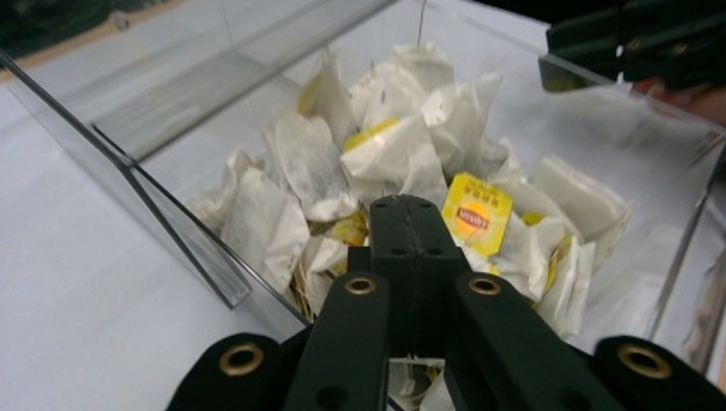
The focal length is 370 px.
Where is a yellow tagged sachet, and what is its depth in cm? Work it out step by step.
Position in the image: (475, 213)
Edges: (446, 202), (505, 229)
Apparent span = sqrt((505 - 446)^2 + (229 - 202)^2) = 65 px
True span: about 2.7 cm
Depth = focal length * true span / apparent span = 370 * 2.7 / 65 = 15.4 cm
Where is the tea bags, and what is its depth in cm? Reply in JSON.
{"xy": [386, 161], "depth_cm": 15.4}
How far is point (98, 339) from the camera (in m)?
0.185
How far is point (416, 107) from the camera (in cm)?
17.2
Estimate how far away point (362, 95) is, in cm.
17.3
